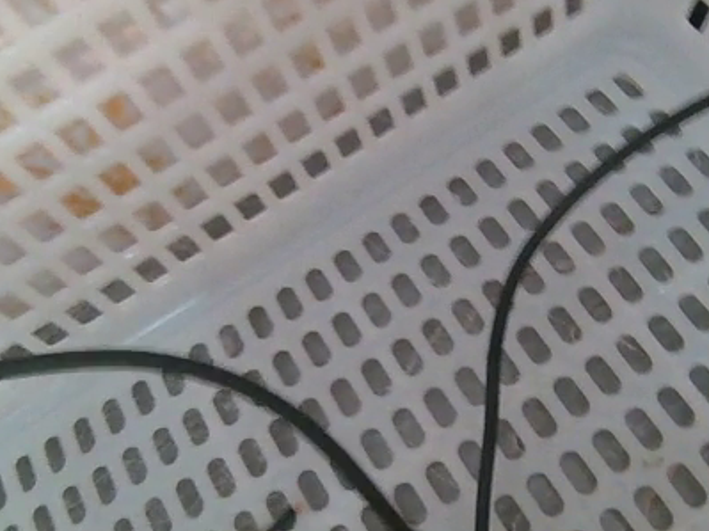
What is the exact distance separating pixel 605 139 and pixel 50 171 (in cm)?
14.0

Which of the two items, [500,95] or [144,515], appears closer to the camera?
[144,515]

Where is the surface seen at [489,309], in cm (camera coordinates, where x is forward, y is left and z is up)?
(17.8, -3.5, -1.2)

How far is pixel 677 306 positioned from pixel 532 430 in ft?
0.158

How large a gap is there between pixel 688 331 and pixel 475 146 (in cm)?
7.6

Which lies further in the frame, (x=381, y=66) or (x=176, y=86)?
(x=381, y=66)

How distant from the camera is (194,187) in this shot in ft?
0.602

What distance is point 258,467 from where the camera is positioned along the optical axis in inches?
6.91

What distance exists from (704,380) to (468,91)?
0.326 feet

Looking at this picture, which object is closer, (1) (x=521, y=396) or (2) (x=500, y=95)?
(1) (x=521, y=396)

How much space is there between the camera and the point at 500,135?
0.641ft

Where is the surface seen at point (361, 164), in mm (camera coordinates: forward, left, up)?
(197, -2, 28)

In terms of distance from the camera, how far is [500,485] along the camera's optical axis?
161 millimetres

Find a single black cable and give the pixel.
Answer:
(496, 336)

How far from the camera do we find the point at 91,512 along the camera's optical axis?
18.1 cm

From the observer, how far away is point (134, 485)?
181 mm

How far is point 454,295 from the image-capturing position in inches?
7.14

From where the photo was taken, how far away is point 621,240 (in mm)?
177
